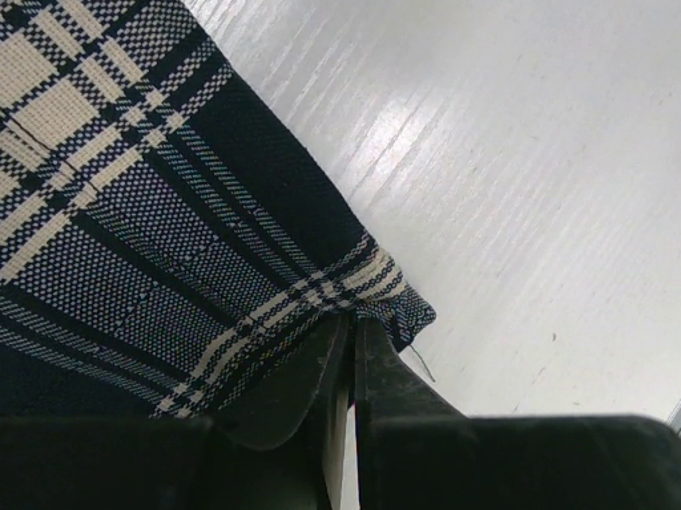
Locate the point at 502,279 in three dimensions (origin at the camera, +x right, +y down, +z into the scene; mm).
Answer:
(57, 8, 176)

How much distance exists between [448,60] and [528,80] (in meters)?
0.030

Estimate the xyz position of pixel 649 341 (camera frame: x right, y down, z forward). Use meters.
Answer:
(0.129, 0.036, 0.202)

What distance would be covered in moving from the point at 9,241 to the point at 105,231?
0.063ft

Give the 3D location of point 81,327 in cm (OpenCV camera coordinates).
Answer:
(-6.1, 1.7, 12.5)

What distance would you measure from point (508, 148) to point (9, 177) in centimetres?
13.8

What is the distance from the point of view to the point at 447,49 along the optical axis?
153mm

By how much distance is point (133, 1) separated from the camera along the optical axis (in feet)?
0.380

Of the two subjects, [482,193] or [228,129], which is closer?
[228,129]

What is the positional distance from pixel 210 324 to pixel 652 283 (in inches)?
6.72

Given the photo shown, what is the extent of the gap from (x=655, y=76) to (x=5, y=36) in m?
0.196

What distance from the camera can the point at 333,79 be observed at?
0.145 meters

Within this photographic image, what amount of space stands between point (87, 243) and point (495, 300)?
0.419 feet

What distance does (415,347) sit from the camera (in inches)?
6.72

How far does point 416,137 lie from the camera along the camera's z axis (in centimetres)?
15.6

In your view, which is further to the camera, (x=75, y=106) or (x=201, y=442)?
(x=75, y=106)

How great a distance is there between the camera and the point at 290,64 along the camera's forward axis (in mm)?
141

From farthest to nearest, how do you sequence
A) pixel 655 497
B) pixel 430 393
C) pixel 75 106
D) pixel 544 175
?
pixel 544 175, pixel 75 106, pixel 430 393, pixel 655 497

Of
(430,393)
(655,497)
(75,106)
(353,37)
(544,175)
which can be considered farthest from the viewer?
(544,175)

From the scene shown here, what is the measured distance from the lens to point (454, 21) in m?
0.152

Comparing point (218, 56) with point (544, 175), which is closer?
point (218, 56)

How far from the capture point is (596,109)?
0.173 meters

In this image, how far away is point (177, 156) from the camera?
0.123m
